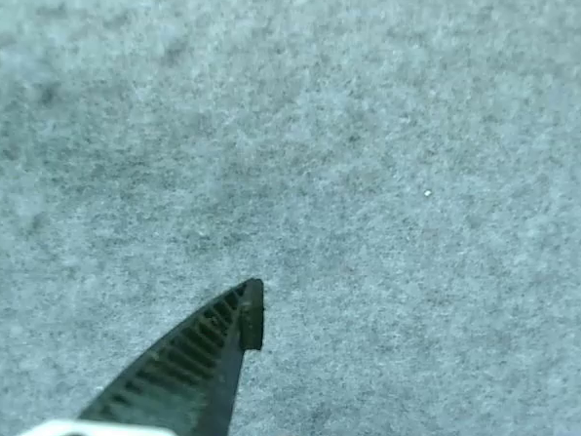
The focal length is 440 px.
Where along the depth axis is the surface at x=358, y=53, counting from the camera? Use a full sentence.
The surface at x=358, y=53 lies at roughly 6.0 inches from the camera.
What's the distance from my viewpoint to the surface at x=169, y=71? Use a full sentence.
The surface at x=169, y=71 lies at roughly 6.0 inches from the camera.
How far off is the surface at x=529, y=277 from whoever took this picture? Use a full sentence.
From the lens, the surface at x=529, y=277 is about 6.6 inches away.
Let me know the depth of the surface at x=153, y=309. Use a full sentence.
The surface at x=153, y=309 has a depth from the camera of 6.5 inches.
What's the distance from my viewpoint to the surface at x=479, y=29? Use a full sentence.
The surface at x=479, y=29 sits 6.1 inches from the camera.
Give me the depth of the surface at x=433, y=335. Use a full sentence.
The z-distance from the camera to the surface at x=433, y=335 is 6.6 inches.
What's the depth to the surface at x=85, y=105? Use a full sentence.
The distance from the camera to the surface at x=85, y=105 is 6.0 inches.
